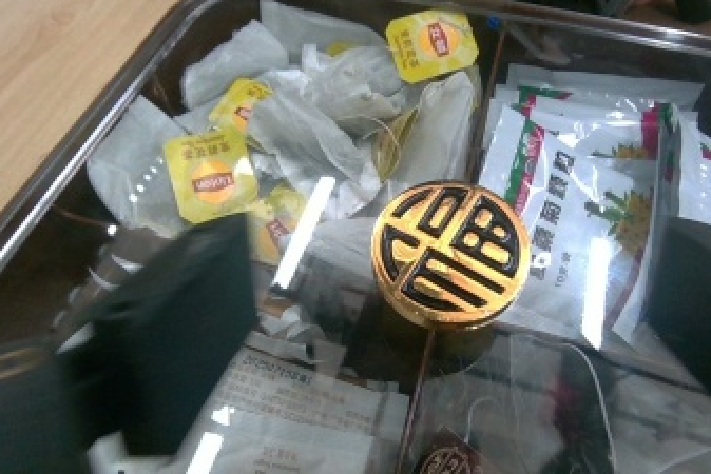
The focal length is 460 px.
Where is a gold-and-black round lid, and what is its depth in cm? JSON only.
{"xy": [448, 253], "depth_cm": 9.4}
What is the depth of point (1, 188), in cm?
20.9
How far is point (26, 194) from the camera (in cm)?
13.5
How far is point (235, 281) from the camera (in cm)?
8.6
